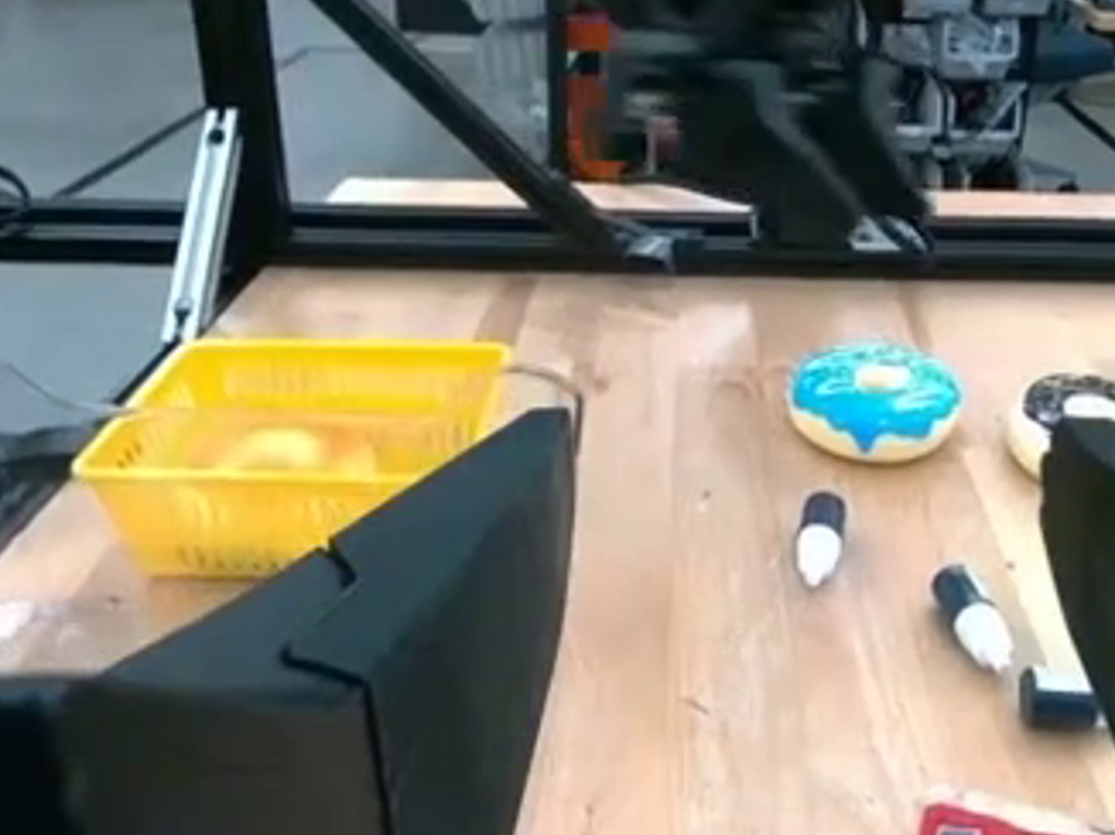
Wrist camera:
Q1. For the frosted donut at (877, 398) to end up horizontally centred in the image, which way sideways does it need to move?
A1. left

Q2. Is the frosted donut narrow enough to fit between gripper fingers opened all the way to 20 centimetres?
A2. yes

